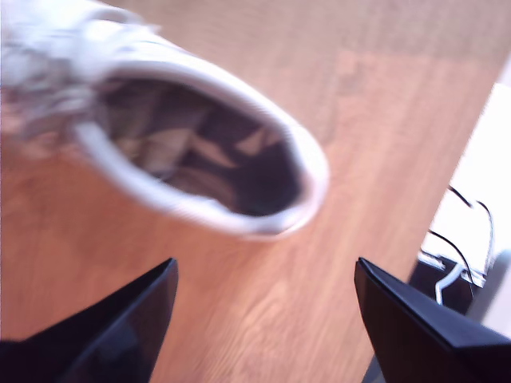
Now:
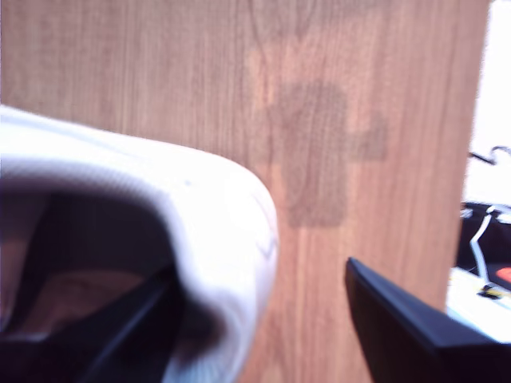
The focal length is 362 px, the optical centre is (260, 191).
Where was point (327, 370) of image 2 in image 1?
[321, 303]
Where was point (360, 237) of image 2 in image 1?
[369, 219]
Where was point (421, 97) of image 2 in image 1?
[435, 139]
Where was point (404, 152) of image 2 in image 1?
[414, 171]
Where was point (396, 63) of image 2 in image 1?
[425, 113]
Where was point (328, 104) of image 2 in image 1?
[374, 125]
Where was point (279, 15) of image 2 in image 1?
[360, 61]
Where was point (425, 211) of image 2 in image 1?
[417, 214]
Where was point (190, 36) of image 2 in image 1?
[301, 57]
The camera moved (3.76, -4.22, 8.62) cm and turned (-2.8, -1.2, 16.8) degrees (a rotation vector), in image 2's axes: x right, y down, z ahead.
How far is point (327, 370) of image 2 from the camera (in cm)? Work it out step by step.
Match in image 1: (321, 303)
Lens distortion: small
Without the rotation = (321, 303) rotated by (2.8, 1.2, -16.8) degrees = (355, 261)
Disparity in y = 261 - 370 = -109 px
Pixels from centre = 261 - 191 = 70 px
Depth = (focal length * move down - pixels from centre * move ahead) / disparity = (362 * (-4.22) - 70 * 8.62) / (-109) = (-1527.64 - 603.4) / (-109) = -2131.04 / (-109) = 19.6 cm
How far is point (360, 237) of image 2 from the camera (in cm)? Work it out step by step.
Match in image 1: (369, 219)
Lens distortion: small
Without the rotation = (369, 219) rotated by (2.8, 1.2, -16.8) degrees = (378, 168)
Disparity in y = 168 - 237 = -69 px
Pixels from centre = 168 - 191 = -23 px
Depth = (focal length * move down - pixels from centre * move ahead) / disparity = (362 * (-4.22) - (-23) * 8.62) / (-69) = (-1527.64 - (-198.26)) / (-69) = -1329.38 / (-69) = 19.3 cm
